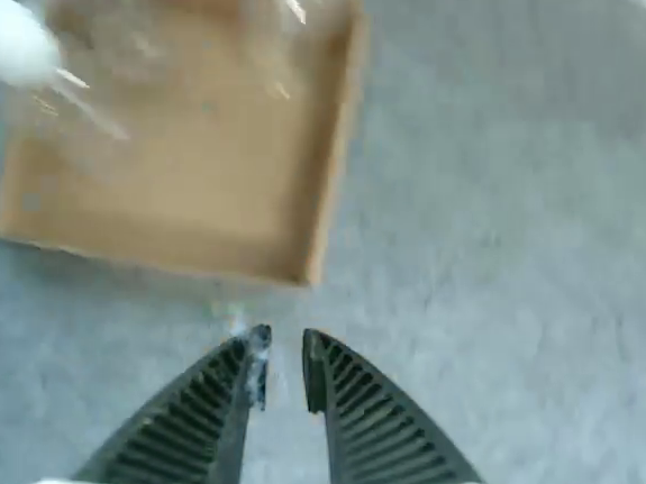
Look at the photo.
- Give the depth of pixel (84, 184) relative to the camera. In cm, please. Tell me briefly.
- It's about 27.3 cm away.
- how far away is pixel (475, 15) from the camera in this shot
In cm, please. Tell me briefly.
- Looks like 31.9 cm.
- Pixel (18, 176) or pixel (211, 43), farther from camera? Tell me briefly.
- The farther one is pixel (211, 43).
- What depth would a depth sensor at the camera report for pixel (417, 235), in cm? Tell me briefly.
- I'd estimate 30.2 cm.
- distance from camera to pixel (512, 243), in cm? Tell me briefly.
- 31.2 cm or so.
- What's the camera's distance to pixel (326, 111), in cm? Tell me briefly.
- 29.4 cm.
